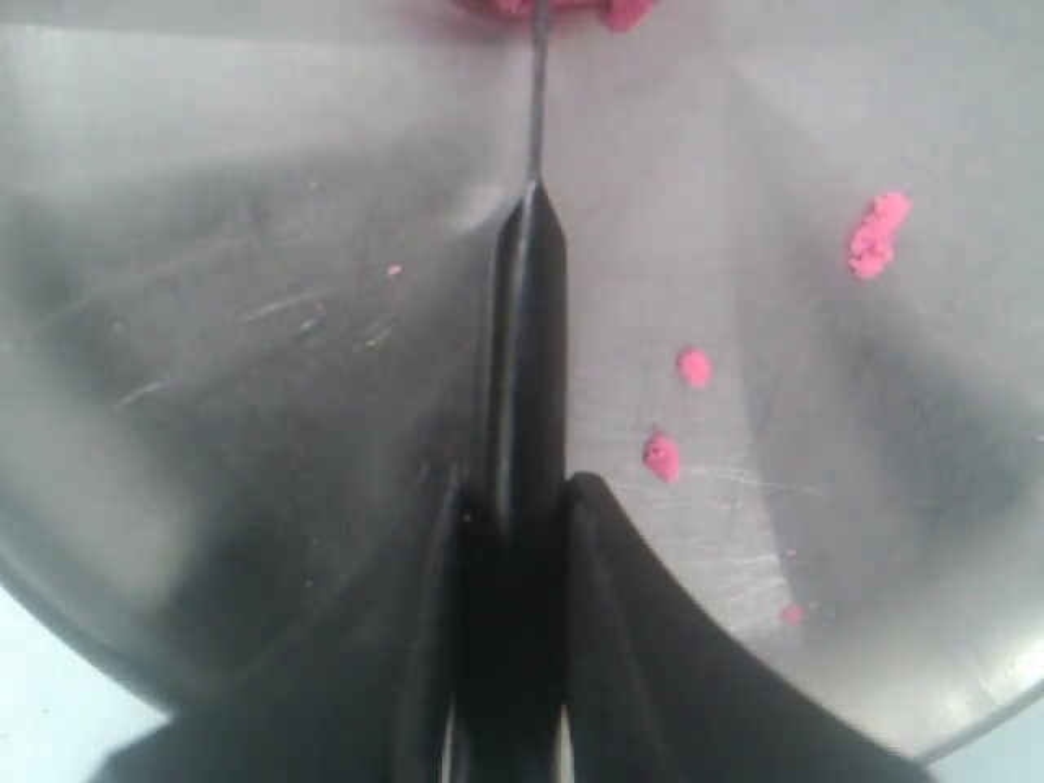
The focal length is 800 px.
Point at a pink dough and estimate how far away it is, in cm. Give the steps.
Pixel: (871, 252)
Opposite edges: (858, 276), (899, 193)
Size in the image = √((899 - 858)² + (276 - 193)²) = 93 px
Physical size ≈ 1.6 cm
Depth = focal length · physical size / size in the image = 800 · 1.6 / 93 = 13.8 cm
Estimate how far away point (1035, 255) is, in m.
0.150
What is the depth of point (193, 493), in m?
0.127
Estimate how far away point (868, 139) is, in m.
0.141
